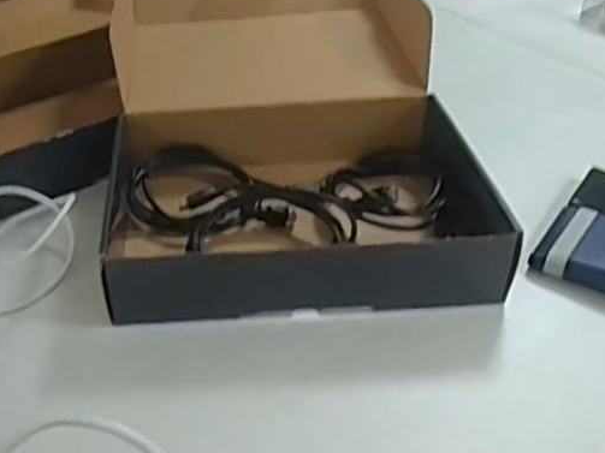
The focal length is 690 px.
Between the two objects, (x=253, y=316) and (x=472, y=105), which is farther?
(x=472, y=105)

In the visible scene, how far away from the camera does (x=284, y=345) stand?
58.1cm

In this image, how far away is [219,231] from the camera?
0.684m

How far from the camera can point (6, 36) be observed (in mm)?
1058

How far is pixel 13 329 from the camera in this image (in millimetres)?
578

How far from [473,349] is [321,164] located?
0.851 feet

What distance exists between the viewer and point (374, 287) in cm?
61.9

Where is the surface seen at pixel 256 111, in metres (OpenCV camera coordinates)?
(-0.049, -0.121, 0.720)

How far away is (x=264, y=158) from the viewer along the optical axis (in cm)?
74.9

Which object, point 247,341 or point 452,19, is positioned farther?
point 452,19

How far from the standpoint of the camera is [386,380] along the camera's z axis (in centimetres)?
56.4

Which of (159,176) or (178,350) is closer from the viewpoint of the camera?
(178,350)

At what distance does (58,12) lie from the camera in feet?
3.590

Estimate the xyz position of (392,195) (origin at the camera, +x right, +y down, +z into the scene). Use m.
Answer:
(0.078, -0.030, 0.657)

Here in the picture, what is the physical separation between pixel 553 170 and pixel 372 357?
314 mm

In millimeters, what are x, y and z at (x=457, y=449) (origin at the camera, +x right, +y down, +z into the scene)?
(102, 151, 524)

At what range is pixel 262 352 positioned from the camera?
576mm

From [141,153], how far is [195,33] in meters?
0.249

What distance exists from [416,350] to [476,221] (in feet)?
0.548

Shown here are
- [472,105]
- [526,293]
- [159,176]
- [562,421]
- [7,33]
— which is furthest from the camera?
[7,33]

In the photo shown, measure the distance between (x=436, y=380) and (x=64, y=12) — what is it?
0.868m

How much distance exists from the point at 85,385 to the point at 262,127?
32.4 cm

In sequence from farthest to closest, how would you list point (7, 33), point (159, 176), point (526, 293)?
point (7, 33)
point (159, 176)
point (526, 293)
